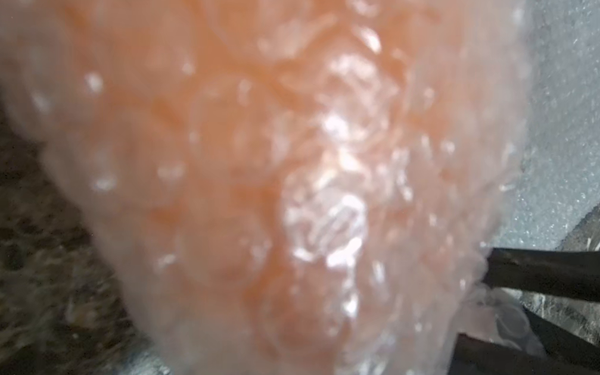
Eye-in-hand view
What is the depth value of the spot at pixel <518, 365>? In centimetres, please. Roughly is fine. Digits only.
8
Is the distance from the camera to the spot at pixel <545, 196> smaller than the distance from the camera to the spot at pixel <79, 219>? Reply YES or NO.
NO
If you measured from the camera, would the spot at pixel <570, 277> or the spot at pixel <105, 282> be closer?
spot at pixel <570, 277>
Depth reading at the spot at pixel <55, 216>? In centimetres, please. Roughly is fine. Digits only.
11
